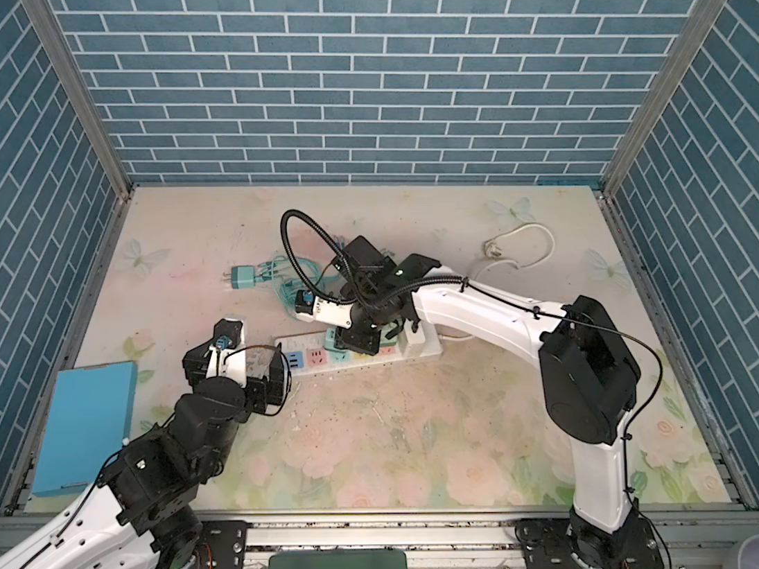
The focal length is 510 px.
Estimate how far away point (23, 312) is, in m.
0.890
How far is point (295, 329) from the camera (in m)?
0.989
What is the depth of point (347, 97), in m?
1.091
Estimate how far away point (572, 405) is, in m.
0.515
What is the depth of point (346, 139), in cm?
117.8
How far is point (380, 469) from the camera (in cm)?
82.9
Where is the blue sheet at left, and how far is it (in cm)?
(89, 417), 85.0 cm
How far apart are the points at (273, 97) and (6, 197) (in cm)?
52.6
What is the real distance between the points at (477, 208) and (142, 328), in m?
0.779
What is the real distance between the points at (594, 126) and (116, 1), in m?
1.022
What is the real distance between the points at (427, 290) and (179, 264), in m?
0.650
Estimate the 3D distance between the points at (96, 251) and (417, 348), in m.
0.765
